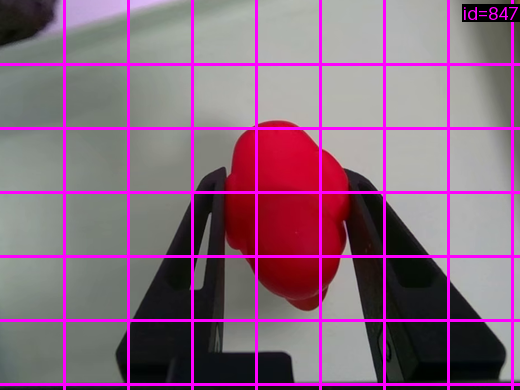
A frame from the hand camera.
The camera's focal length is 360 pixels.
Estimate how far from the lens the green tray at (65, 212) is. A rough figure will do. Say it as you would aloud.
One hundred eighty-five millimetres

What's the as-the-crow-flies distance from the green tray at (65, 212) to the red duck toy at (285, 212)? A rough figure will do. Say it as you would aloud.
One hundred thirty-two millimetres

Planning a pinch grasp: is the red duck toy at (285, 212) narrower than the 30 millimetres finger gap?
No

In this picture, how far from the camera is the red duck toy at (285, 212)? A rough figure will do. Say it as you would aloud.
One hundred eight millimetres

